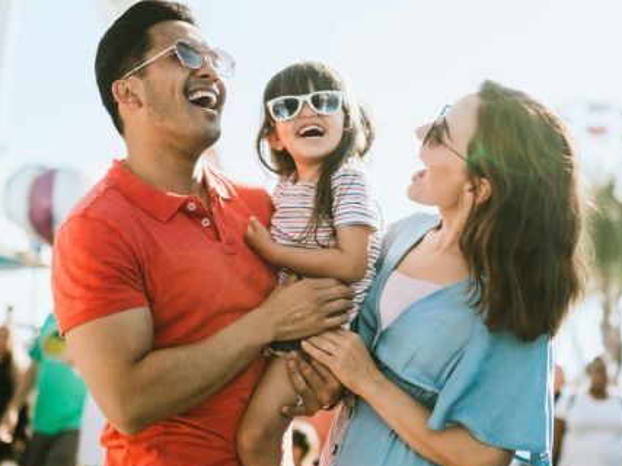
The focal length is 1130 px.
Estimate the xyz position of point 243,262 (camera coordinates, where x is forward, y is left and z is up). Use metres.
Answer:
(2.50, 0.15, -0.07)

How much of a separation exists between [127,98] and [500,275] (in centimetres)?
93

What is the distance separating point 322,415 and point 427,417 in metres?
4.16

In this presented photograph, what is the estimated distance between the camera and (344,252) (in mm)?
2647

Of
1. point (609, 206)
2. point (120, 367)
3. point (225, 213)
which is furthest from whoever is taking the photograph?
point (609, 206)

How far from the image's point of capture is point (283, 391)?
2.36m

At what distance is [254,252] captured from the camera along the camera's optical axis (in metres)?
2.57

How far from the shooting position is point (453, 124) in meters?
2.55

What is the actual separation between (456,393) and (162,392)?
0.61 meters

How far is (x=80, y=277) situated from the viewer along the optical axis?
88.0 inches

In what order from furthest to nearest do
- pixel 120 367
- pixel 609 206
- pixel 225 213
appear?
pixel 609 206 → pixel 225 213 → pixel 120 367

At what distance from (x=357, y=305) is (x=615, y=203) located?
4092cm

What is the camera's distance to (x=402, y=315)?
2.47 meters

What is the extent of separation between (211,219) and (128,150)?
0.27m

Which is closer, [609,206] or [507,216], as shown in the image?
[507,216]

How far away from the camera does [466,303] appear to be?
241 cm

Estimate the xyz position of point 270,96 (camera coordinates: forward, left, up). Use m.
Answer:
(2.93, 0.11, 0.35)

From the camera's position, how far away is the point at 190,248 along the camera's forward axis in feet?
7.85

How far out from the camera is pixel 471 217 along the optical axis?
2.49m

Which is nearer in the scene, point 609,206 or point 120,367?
point 120,367

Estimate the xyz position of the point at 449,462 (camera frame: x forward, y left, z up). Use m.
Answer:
(2.34, -0.29, -0.48)

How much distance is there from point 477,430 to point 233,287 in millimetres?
596
